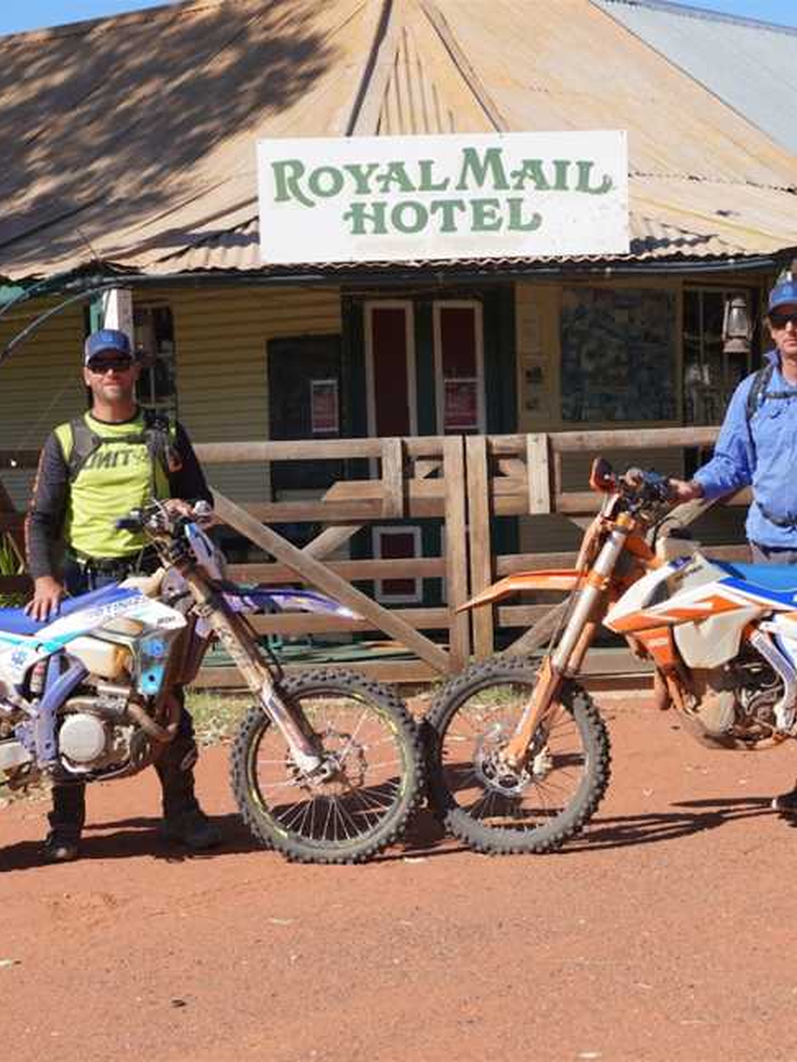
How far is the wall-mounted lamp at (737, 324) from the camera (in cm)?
1221.1
